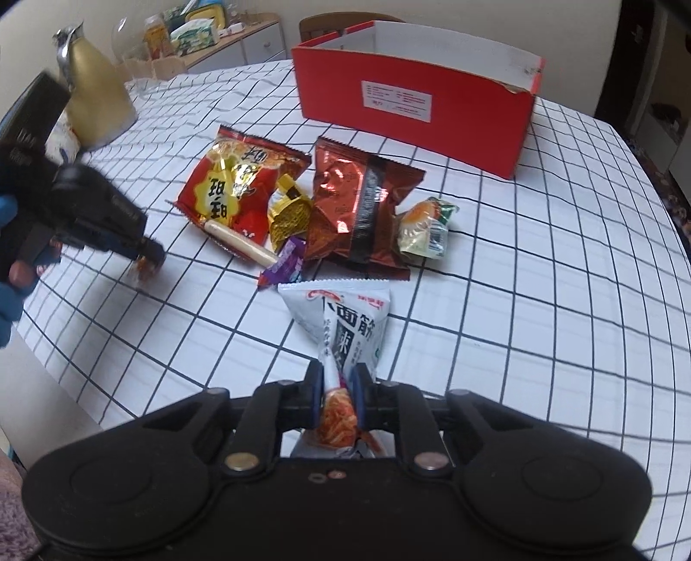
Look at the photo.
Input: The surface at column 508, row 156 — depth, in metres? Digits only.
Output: 0.271
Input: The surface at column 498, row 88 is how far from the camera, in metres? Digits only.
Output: 0.217
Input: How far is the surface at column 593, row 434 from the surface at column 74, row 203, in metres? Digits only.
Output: 0.368
